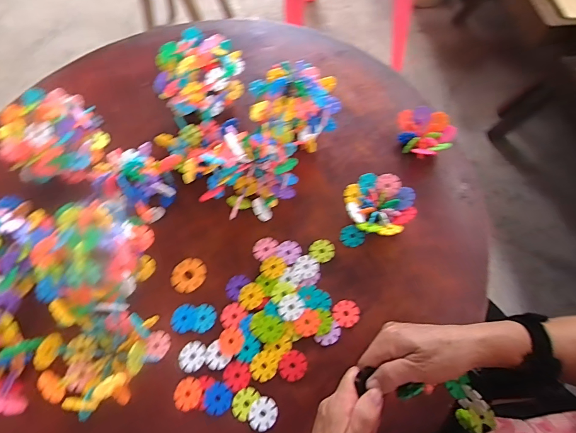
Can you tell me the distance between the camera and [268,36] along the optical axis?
2.247 ft

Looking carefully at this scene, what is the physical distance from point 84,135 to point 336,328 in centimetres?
45.4

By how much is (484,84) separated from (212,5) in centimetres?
98.5

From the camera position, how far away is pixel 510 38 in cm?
103.1

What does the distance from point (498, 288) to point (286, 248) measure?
0.714 meters

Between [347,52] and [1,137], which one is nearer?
[1,137]

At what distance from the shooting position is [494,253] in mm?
1010

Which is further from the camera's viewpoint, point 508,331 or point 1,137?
point 1,137

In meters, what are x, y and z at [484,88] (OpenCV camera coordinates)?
(0.636, -0.414, 1.170)

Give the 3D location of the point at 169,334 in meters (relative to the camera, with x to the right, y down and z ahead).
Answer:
(-0.148, 0.148, 0.467)

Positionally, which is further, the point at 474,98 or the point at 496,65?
the point at 474,98

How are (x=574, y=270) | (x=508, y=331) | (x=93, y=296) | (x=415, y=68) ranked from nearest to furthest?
(x=508, y=331) < (x=93, y=296) < (x=574, y=270) < (x=415, y=68)

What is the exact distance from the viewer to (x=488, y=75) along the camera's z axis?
1138 mm

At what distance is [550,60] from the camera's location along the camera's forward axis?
0.883 metres

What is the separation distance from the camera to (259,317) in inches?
18.16

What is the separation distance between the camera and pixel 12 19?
1.451 meters

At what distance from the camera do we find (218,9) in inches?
52.83

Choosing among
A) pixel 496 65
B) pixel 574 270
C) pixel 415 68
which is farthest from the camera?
pixel 415 68

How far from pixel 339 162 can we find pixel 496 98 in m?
0.851

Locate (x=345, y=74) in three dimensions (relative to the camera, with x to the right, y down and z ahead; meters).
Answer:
(0.101, -0.252, 0.645)

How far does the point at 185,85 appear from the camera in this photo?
536 millimetres

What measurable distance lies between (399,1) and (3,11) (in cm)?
151.1

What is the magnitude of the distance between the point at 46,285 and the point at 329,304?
32.6 cm
